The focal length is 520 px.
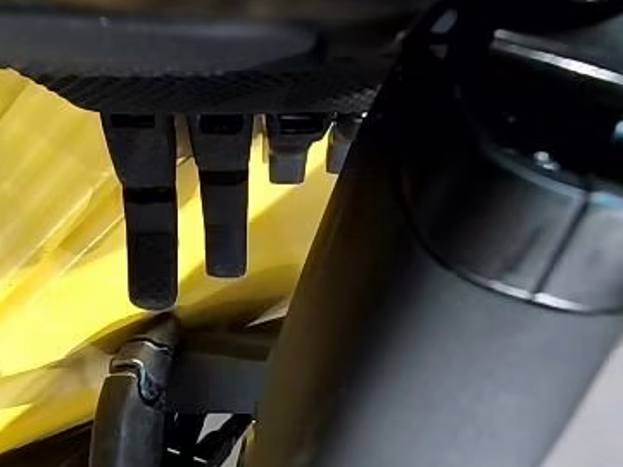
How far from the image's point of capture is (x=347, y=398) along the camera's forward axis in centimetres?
7.6

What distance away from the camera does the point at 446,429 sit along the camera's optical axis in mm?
74

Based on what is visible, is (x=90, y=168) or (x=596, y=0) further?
(x=90, y=168)

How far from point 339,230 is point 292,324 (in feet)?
0.075

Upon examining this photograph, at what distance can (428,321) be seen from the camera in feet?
0.215

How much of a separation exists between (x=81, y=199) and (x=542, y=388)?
11.7cm

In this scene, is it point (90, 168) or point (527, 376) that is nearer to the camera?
point (527, 376)

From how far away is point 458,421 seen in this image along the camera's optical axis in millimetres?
73

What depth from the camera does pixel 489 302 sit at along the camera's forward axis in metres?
0.063

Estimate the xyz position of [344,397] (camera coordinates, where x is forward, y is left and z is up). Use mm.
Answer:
(76, -4, -23)

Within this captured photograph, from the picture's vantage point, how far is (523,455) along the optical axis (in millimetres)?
75

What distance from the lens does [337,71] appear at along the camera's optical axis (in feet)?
0.223

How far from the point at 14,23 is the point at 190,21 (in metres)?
0.021

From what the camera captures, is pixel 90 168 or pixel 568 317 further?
pixel 90 168

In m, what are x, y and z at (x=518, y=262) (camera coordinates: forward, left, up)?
(0.060, -0.022, -0.003)

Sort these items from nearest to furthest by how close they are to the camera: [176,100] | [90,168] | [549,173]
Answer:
1. [549,173]
2. [176,100]
3. [90,168]

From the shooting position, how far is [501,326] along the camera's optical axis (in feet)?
0.213

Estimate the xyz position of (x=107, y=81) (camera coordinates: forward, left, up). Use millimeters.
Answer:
(72, 29, 22)

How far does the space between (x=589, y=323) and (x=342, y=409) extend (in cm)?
3.4

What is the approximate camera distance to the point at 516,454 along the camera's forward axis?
0.244ft

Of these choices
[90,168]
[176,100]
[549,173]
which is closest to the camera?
[549,173]

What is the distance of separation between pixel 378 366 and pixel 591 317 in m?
0.026
